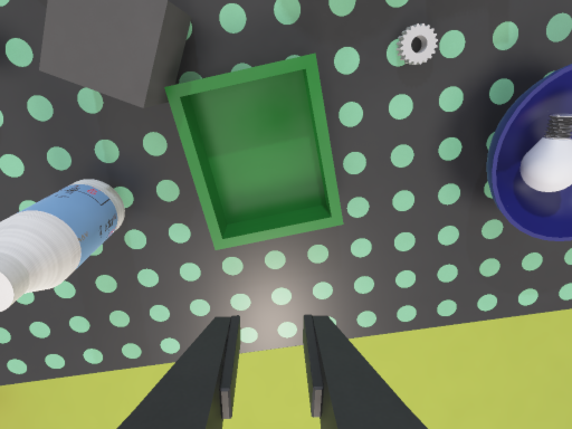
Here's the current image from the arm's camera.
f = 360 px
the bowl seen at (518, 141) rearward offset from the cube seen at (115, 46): 82 millimetres
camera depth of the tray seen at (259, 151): 284 millimetres
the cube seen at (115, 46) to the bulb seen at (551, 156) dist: 297 millimetres
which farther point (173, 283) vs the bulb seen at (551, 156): point (173, 283)
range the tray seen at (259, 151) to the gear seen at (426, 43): 142 millimetres
